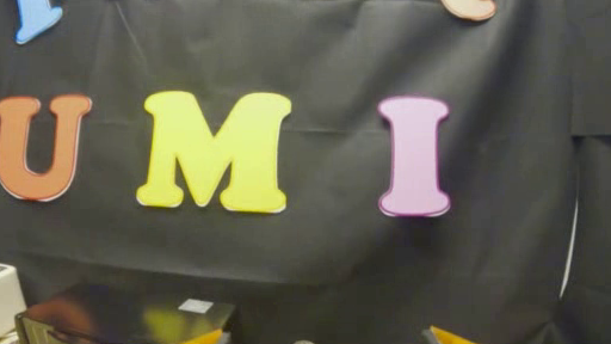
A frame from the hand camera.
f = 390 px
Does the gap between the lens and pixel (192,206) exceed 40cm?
Yes
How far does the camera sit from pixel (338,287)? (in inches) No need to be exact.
31in
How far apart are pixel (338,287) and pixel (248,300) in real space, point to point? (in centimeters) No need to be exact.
20cm
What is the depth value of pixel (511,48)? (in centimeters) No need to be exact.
84cm
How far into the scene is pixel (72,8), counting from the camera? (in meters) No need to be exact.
0.79m
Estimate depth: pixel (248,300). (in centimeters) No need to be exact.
79cm
